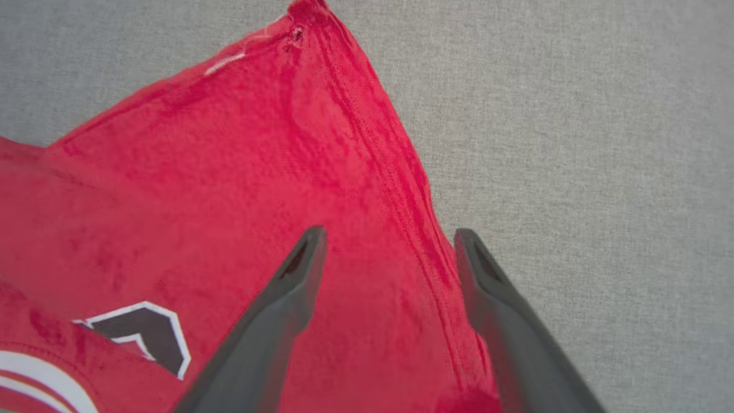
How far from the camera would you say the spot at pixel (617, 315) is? The z-distance from the camera to the spot at pixel (617, 315) is 0.176 metres.
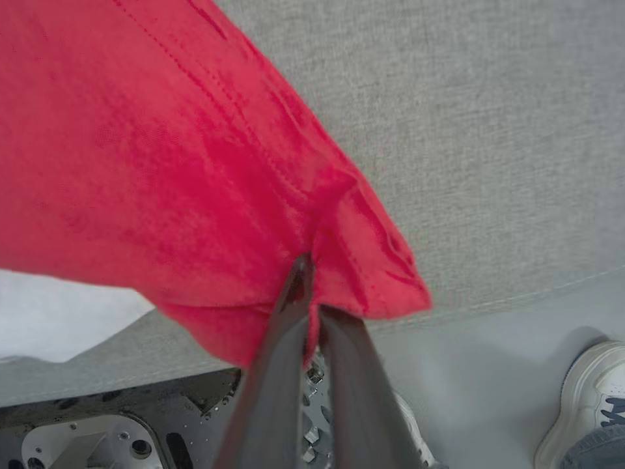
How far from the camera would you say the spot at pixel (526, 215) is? The z-distance from the camera to the spot at pixel (526, 215) is 0.141 metres.
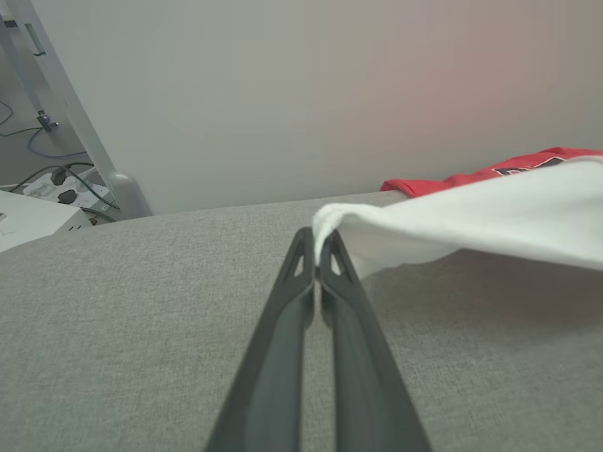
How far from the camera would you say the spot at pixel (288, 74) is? The z-distance from the camera to the spot at pixel (288, 74) is 0.349 metres.
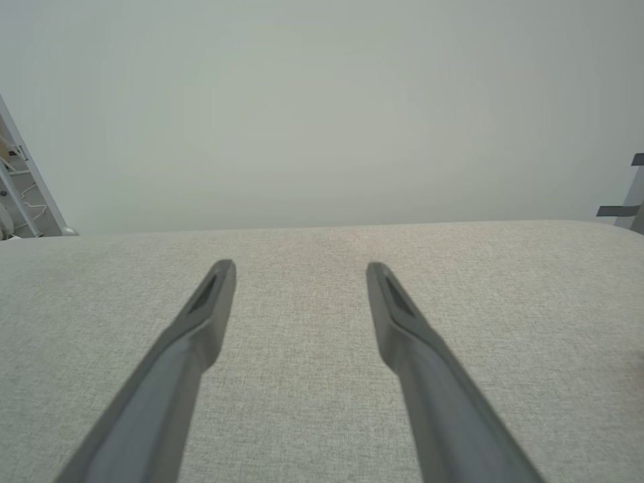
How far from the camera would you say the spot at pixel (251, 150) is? The z-distance from the camera to the spot at pixel (251, 150) is 0.560 metres.
